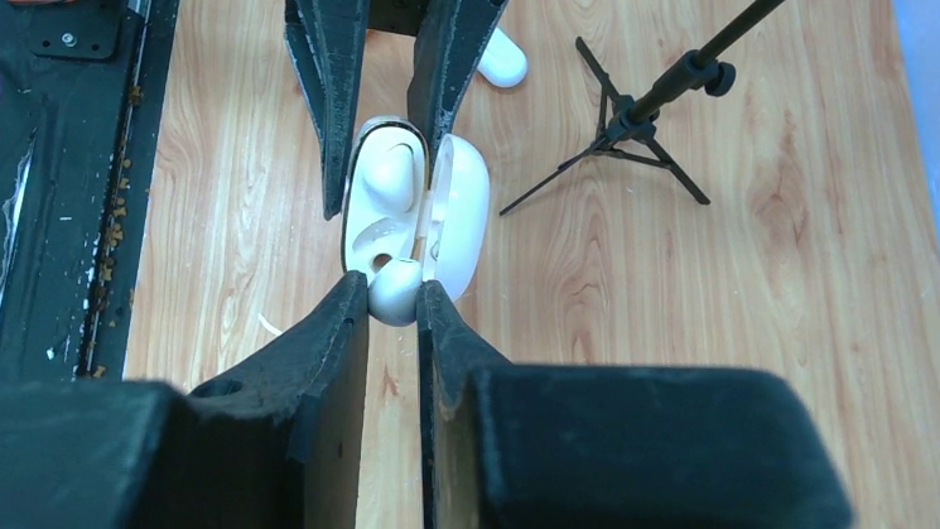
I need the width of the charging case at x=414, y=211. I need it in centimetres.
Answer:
I'd estimate 4.1 cm.
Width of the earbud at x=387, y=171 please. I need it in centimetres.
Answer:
roughly 1.4 cm
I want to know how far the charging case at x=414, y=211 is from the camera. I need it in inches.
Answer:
About 6.1 in.
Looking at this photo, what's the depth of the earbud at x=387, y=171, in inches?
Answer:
Somewhere near 5.9 in.
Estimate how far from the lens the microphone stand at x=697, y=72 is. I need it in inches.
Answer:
It's 13.1 in away.
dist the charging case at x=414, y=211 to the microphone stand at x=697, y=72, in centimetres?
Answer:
~26.5 cm
